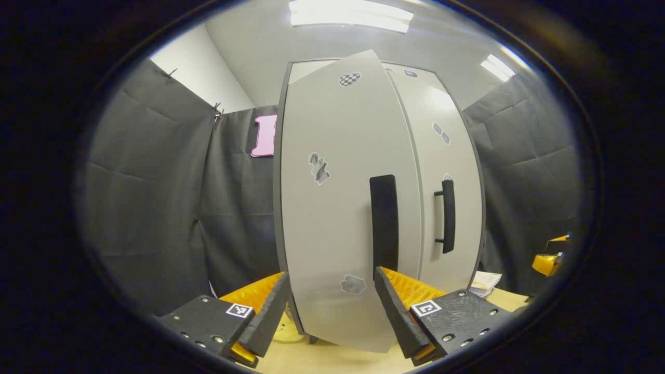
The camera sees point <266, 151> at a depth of 0.977 metres.
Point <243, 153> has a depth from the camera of 0.954 metres.
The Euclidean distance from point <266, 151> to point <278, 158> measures 0.704 metres.
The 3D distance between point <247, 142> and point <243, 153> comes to 0.096 metres.
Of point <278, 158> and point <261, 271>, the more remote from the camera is point <261, 271>.
